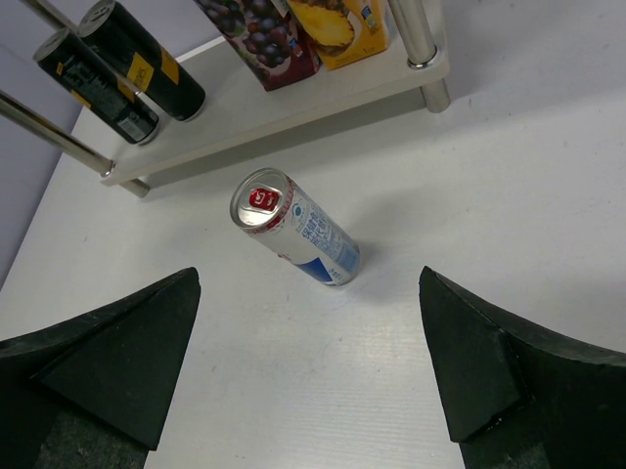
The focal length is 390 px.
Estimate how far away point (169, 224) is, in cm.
54.0
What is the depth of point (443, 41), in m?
0.348
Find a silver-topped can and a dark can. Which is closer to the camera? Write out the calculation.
Silver-topped can: pixel (270, 207), depth ≈ 26.9 cm
Dark can: pixel (110, 29), depth ≈ 39.0 cm
Compare the depths: 26.9 < 39.0
Closer to the camera: silver-topped can
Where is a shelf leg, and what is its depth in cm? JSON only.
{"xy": [409, 15], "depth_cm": 31.0}
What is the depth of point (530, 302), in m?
0.286
